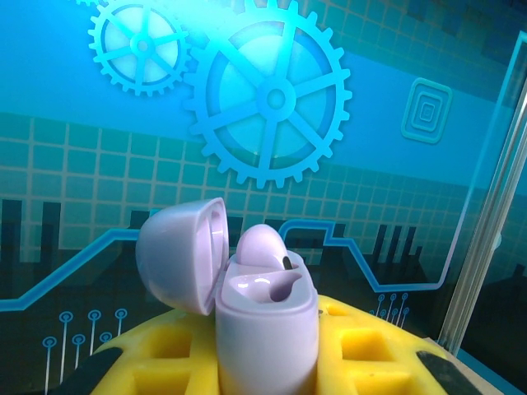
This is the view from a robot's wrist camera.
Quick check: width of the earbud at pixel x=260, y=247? 1.2 centimetres
